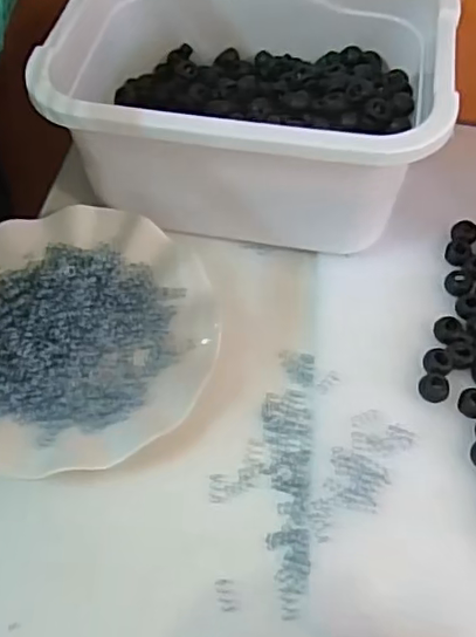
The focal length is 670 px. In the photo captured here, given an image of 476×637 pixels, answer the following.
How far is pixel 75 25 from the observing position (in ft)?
1.395

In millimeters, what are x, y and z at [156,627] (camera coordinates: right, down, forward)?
(-42, 158, 345)

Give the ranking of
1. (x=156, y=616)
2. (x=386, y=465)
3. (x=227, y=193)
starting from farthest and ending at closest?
(x=227, y=193)
(x=386, y=465)
(x=156, y=616)

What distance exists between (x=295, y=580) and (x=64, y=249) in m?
0.251

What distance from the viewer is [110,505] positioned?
0.371m

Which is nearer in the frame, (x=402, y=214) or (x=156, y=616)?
(x=156, y=616)

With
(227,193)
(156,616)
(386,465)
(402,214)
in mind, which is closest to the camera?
(156,616)

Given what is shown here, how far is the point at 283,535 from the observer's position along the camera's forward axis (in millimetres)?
371

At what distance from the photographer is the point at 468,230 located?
1.547 feet

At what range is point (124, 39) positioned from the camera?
504 millimetres

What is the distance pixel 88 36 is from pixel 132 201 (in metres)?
0.116

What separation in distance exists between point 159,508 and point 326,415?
4.43 inches

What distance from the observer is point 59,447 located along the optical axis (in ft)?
1.231

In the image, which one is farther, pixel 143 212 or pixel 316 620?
pixel 143 212

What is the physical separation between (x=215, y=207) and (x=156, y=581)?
231mm

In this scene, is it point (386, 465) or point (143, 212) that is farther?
point (143, 212)

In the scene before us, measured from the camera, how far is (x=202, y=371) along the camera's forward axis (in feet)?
1.327

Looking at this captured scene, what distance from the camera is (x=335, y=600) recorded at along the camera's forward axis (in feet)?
1.156

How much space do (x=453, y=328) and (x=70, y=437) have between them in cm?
24.7

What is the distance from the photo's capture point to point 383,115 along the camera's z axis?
1.382 ft

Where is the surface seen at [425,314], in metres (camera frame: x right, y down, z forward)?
(0.123, -0.003, 0.443)

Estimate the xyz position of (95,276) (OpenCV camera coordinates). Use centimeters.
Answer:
(-9.4, -2.7, 43.3)

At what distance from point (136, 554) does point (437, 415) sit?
192 millimetres
